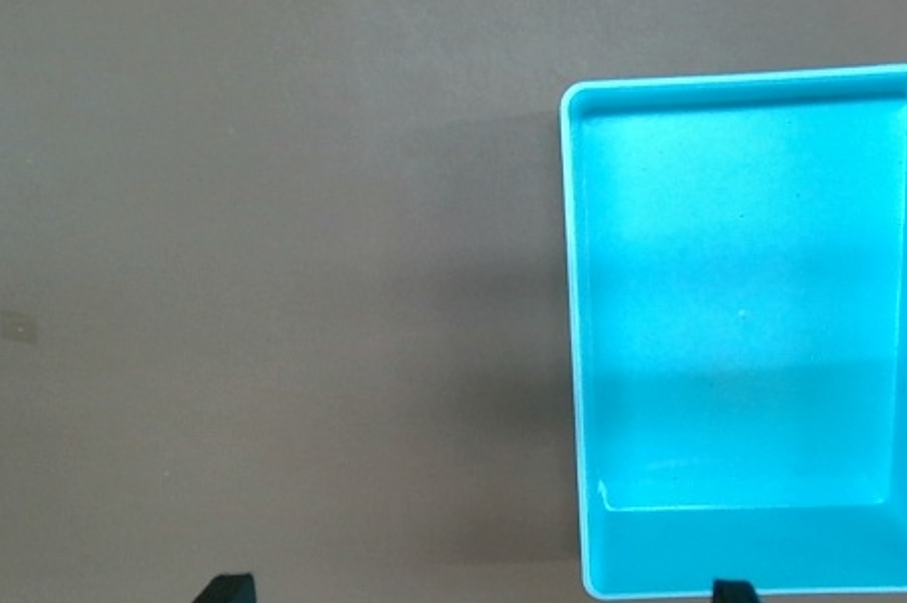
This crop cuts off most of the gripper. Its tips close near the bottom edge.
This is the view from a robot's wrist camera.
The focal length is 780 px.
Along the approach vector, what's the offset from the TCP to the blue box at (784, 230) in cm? I'd say 38.6 centimeters.
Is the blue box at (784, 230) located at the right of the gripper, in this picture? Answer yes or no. Yes.
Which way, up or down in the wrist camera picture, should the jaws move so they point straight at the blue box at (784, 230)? Camera frame says up.
